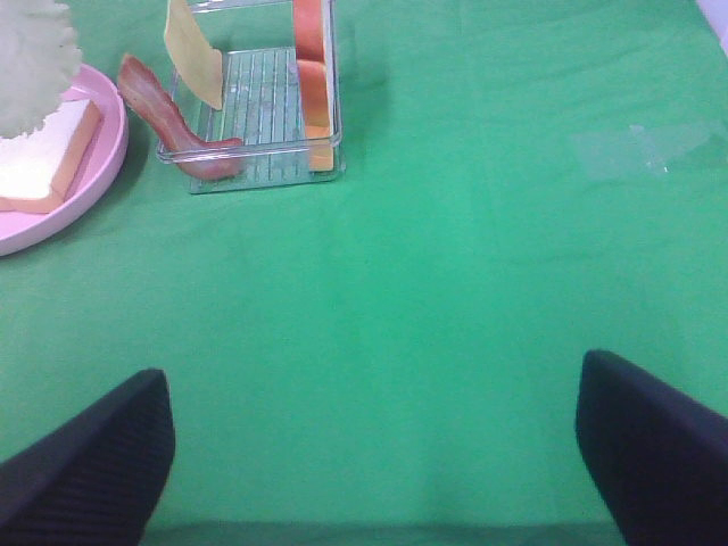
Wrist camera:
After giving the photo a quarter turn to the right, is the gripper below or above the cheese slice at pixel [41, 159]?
below
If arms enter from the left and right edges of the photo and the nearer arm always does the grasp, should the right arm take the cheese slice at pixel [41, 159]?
no
